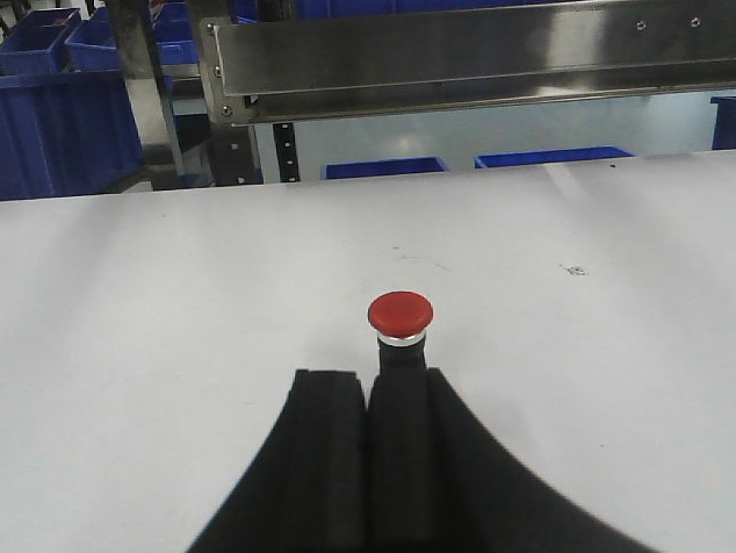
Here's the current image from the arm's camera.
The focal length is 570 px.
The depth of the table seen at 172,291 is 48 centimeters.
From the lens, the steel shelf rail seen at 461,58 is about 59 centimeters away.
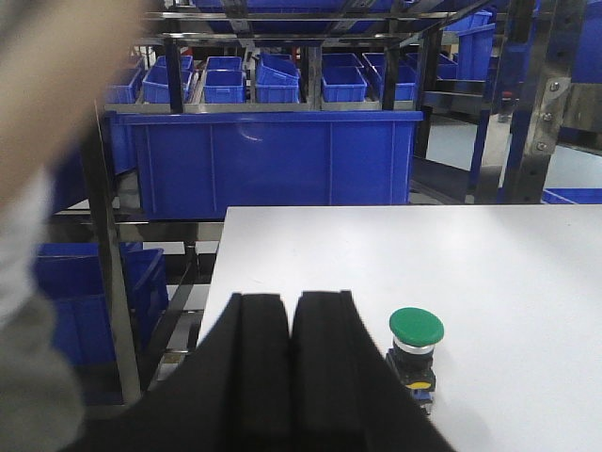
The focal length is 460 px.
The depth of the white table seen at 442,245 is 59 centimeters.
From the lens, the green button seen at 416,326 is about 33 centimeters away.
